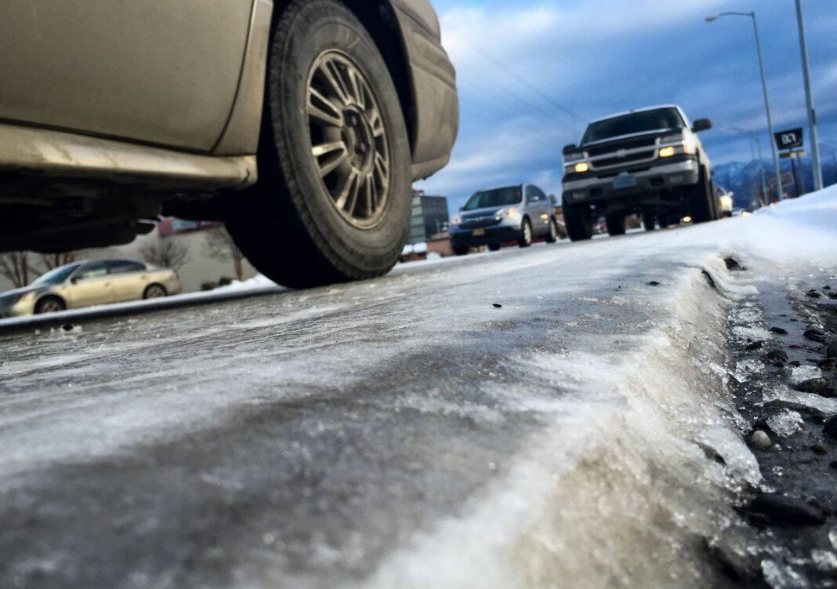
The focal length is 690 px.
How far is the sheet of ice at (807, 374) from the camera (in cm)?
115.9
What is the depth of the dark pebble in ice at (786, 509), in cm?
64.6
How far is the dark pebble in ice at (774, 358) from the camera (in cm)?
125.2
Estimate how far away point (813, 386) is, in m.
1.075
